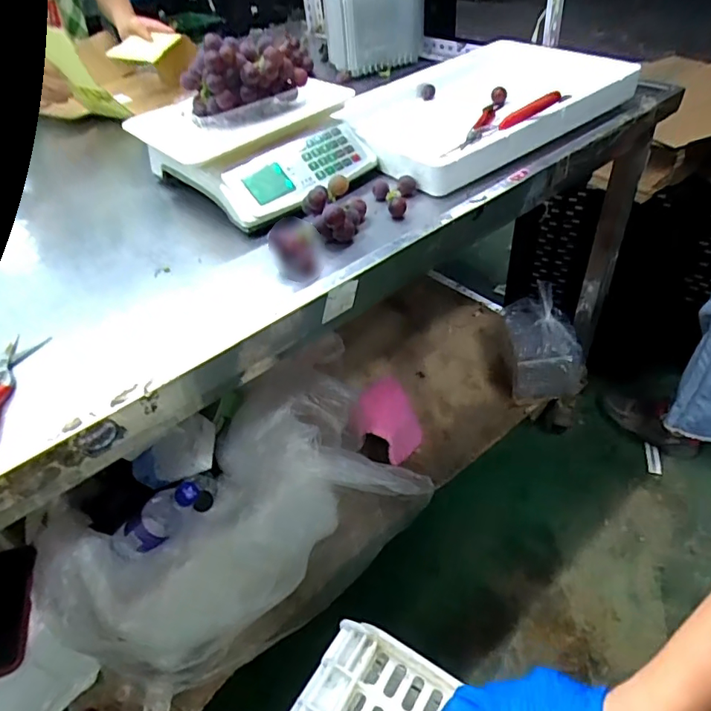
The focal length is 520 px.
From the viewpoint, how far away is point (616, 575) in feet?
3.638

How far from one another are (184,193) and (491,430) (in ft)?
2.517

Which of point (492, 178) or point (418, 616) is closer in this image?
point (492, 178)

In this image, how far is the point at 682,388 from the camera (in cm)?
111.6

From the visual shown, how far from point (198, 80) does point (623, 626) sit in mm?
1232

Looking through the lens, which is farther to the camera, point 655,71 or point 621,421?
point 621,421

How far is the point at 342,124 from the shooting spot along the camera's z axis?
76.8 cm

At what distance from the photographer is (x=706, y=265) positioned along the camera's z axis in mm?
1300

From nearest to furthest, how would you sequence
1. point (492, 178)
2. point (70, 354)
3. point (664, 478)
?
point (70, 354) → point (492, 178) → point (664, 478)

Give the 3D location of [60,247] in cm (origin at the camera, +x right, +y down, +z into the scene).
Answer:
(-41.3, -15.2, 72.8)

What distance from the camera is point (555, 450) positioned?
1344 millimetres

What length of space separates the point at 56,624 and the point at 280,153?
0.698 m

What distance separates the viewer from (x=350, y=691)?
0.478m

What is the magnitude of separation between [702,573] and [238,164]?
1.202 meters

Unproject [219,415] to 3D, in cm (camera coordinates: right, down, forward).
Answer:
(-23.9, 10.5, 91.4)

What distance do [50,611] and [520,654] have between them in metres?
0.831

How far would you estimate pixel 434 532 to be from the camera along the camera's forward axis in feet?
4.095

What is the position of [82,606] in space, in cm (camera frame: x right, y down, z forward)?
(-37.0, 34.0, 70.3)

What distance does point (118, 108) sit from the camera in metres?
1.044

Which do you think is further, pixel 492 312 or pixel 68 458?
pixel 492 312

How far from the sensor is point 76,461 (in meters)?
0.441

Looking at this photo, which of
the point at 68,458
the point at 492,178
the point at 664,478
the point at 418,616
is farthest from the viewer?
the point at 664,478

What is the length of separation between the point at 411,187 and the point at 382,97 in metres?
0.346
